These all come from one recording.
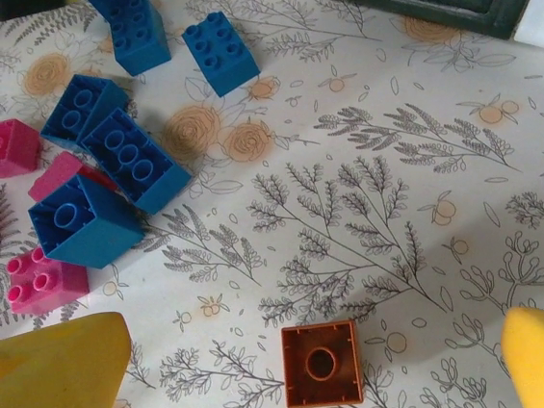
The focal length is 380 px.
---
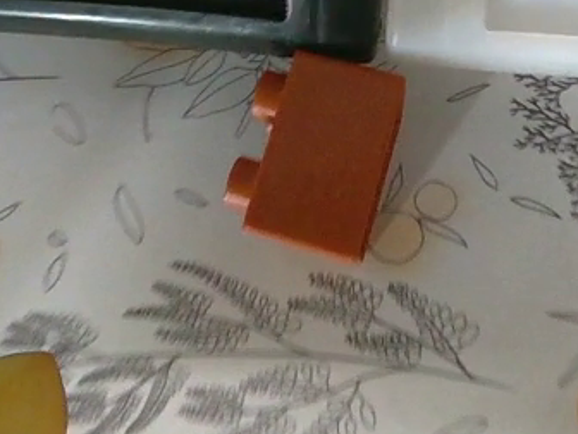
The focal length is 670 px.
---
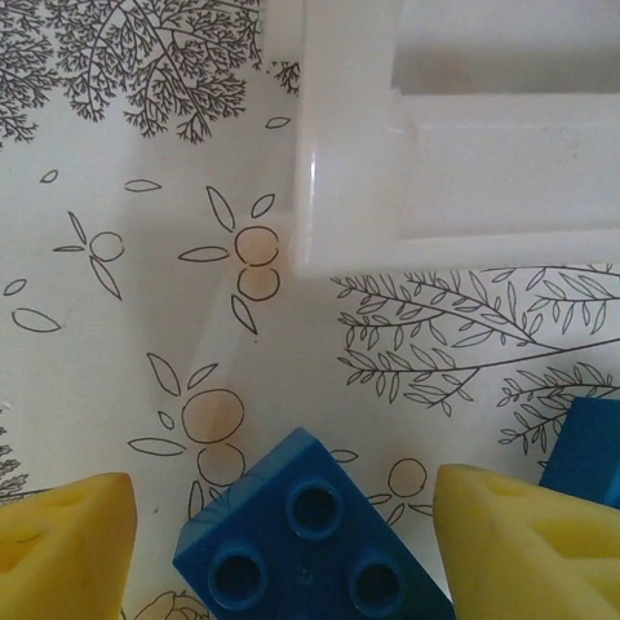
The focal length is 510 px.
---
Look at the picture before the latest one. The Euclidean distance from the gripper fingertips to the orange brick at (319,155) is 3.5 cm.
